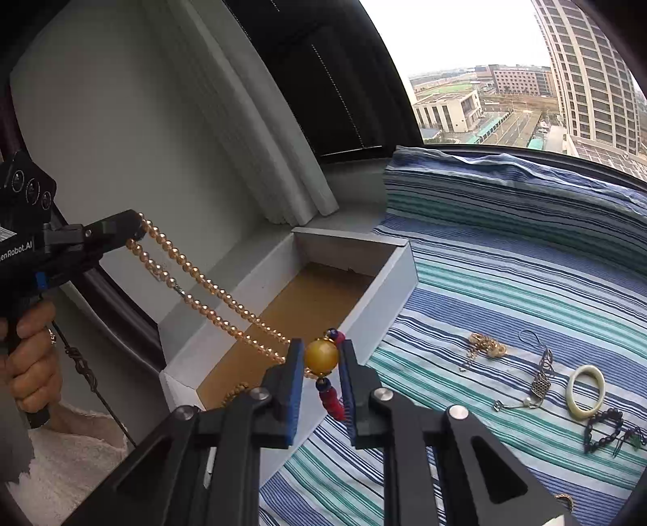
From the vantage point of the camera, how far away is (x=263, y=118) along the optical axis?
599 mm

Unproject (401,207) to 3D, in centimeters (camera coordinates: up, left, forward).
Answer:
(17.9, -20.5, 59.8)

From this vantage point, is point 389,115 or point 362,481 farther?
point 389,115

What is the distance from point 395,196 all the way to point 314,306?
34.8 centimetres

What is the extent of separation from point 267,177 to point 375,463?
78.2 cm

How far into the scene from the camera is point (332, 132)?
743 millimetres

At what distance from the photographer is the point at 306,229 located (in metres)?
0.563

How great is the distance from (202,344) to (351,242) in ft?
1.241

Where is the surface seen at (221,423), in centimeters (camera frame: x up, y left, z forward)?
(-4.8, 3.3, 6.7)

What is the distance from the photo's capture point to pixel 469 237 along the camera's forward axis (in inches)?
17.83

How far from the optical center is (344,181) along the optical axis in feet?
2.375

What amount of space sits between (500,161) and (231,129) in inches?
29.60

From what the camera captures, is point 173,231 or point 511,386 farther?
point 173,231

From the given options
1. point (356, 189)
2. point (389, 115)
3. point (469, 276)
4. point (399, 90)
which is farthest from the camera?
point (356, 189)

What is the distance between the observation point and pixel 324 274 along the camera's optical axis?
570 millimetres

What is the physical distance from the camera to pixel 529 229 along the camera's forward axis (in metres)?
0.364

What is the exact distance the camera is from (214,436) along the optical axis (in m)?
0.062

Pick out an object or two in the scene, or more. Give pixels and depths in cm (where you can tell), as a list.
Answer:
- gold bead necklace [210,285]
- white box [390,283]: 36.5 cm
- red bead bracelet [330,398]
